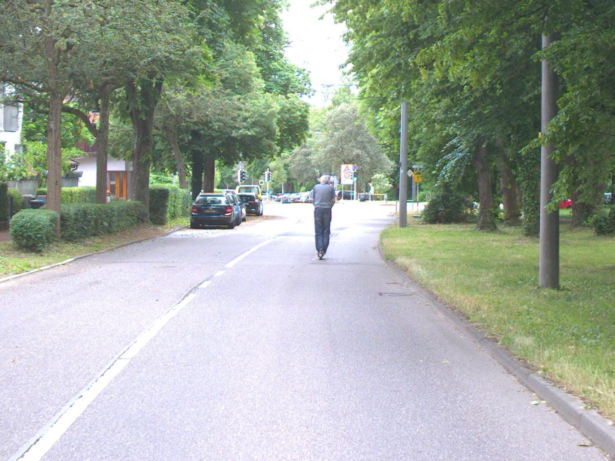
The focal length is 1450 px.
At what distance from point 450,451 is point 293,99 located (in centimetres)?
6957

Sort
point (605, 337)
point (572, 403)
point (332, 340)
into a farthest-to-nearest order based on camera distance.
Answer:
point (332, 340)
point (605, 337)
point (572, 403)

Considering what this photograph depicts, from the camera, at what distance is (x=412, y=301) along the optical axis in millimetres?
20027

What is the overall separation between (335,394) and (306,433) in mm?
1736

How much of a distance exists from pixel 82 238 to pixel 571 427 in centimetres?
2685

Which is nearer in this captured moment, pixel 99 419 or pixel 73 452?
pixel 73 452

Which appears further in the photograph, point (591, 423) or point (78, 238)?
point (78, 238)

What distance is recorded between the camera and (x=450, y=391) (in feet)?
36.4

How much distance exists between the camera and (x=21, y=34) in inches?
1318

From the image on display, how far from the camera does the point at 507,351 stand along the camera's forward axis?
42.7ft

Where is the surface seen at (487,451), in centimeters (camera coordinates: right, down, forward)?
(106, 129, 859)

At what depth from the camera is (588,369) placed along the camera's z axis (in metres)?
11.2

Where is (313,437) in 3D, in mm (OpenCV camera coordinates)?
(36, 1274, 9024)

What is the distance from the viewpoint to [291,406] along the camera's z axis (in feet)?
33.8

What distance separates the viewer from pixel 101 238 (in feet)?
122

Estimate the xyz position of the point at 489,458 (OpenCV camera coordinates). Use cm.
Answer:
(105, 131, 843)

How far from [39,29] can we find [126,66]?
344cm

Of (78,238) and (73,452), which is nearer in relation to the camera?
(73,452)

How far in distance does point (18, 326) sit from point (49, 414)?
5.83 meters

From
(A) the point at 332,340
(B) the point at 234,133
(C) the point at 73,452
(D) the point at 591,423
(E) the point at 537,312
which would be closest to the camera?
(C) the point at 73,452

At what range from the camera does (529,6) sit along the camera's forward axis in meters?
17.2

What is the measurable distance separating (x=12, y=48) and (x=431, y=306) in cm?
1813

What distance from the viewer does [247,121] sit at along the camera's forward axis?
73.4 metres
